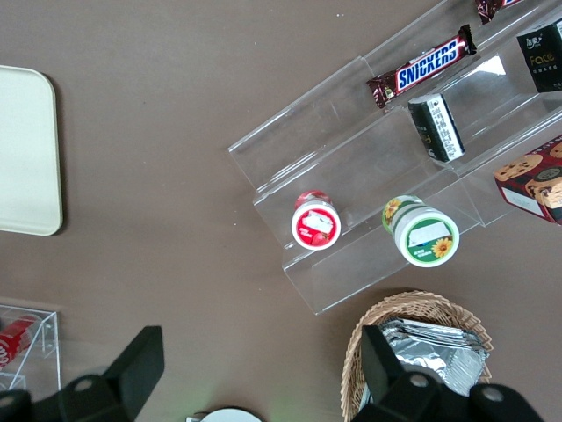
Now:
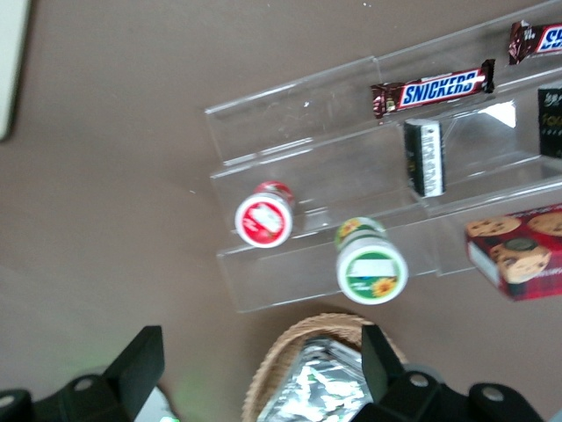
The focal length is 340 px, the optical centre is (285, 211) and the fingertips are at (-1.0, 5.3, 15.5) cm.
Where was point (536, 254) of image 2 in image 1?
out of view
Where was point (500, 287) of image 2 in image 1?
[545, 216]
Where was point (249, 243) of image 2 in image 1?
[309, 249]
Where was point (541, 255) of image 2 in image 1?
out of view
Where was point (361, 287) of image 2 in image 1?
[423, 253]
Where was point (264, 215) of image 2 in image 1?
[316, 220]
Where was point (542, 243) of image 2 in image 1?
out of view
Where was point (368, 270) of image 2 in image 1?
[425, 236]
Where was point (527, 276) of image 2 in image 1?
out of view
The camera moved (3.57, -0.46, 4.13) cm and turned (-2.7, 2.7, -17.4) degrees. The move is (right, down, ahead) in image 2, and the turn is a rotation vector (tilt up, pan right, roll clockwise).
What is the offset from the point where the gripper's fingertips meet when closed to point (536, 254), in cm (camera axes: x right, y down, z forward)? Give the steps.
Same point in image 1: out of view, so can't triangulate
Estimated depth ≈ 26.3 cm
Right of the camera ≈ 19.8 cm
Down from the camera ≈ 3.4 cm
From the fingertips = (right, down, depth) − fingertips = (19.8, 3.4, 26.3) − (-1.0, 5.3, 15.5) = (20.8, -1.9, 10.8) cm
Would closing now pinch that exact spot? no
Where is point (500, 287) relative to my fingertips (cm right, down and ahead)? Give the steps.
Same point in image 1: (545, 216)
Lens distortion: small
Corrected for the turn = (545, 216) rotated by (2.7, -2.7, 17.4) degrees = (509, 273)
Disparity in y = 273 − 287 = -14 px
Pixels from centre = 273 − 211 = 62 px
Depth = (focal length × move down − pixels from centre × move ahead) ÷ disparity = (340 × (-0.46) − 62 × 4.13) ÷ (-14) = (-156.4 − 256.06) ÷ (-14) = -412.46 ÷ (-14) = 29.5 cm
Right of the camera ≈ 19.0 cm
Down from the camera ≈ 6.7 cm
From the fingertips = (right, down, depth) − fingertips = (19.0, 6.7, 29.5) − (-1.0, 5.3, 15.5) = (20.0, 1.4, 14.0) cm
Would closing now pinch that exact spot? no
